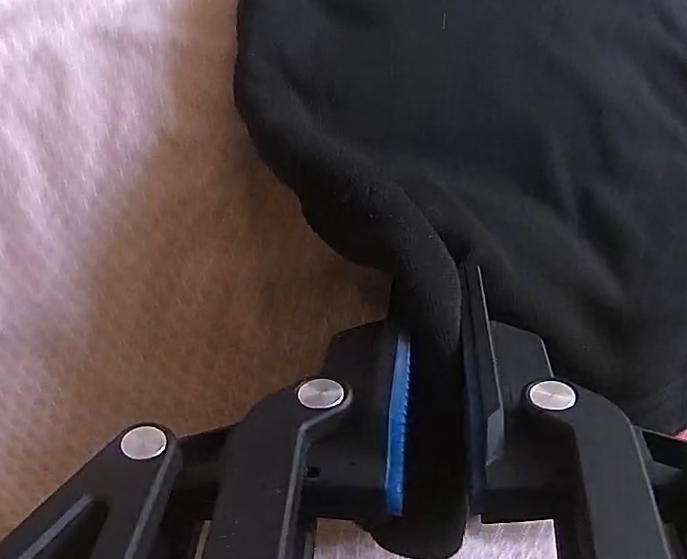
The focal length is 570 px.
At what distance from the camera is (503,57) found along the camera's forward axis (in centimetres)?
18.3

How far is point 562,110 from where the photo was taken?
18.1cm

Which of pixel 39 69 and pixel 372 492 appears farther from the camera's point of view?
pixel 39 69

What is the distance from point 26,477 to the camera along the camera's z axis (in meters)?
0.129

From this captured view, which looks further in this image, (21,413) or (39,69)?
(39,69)

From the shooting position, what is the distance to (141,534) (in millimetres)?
60

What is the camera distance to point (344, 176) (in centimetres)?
12.8

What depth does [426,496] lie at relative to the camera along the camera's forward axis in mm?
103

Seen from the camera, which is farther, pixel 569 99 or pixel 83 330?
pixel 569 99

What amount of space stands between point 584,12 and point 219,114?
15.4 centimetres

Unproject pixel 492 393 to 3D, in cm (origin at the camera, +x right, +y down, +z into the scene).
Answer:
(2.1, 1.7, 8.0)

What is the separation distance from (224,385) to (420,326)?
2.46 inches

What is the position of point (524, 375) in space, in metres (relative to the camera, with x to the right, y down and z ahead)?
(0.027, 0.016, 0.084)

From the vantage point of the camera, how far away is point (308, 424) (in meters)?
0.076

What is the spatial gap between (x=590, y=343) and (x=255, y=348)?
3.73 inches

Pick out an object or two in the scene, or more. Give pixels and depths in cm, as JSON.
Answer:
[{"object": "black garment", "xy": [573, 59], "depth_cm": 19.0}]

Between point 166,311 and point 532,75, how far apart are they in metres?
0.145

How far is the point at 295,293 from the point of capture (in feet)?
0.515
